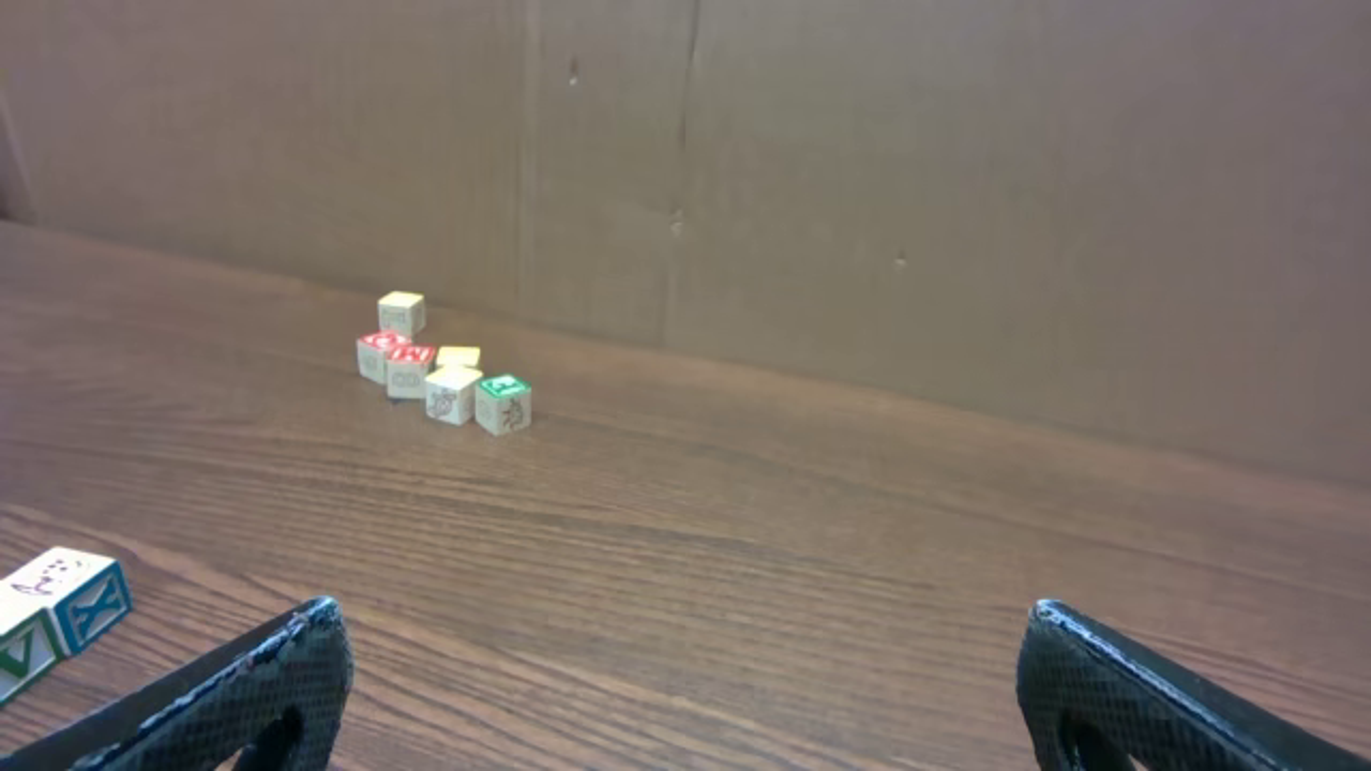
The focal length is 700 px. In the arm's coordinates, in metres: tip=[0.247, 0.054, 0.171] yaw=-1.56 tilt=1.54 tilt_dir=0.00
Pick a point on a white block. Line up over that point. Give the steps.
White block: at (450, 384)
Going straight down, the gripper lands: below the image
Offset right in the image ≈ -0.145 m
Offset up in the image ≈ 0.363 m
Image right, in the arm's axes = (cos(yaw), sin(yaw)) = (cos(-1.56), sin(-1.56)) = (0.011, -1.000)
Image up, in the arm's axes = (-sin(yaw), cos(yaw)) = (1.000, 0.011)
Move = offset right * image right + offset up * image up = -0.145 * (0.011, -1.000) + 0.363 * (1.000, 0.011) = (0.361, 0.149) m
Goal = tip + move = (0.247, 0.054) + (0.361, 0.149) = (0.608, 0.203) m
Length of the move = sqrt(0.361^2 + 0.149^2) = 0.391 m
Lined up to begin with (within 0.02 m)? 0.391 >= 0.02, so no
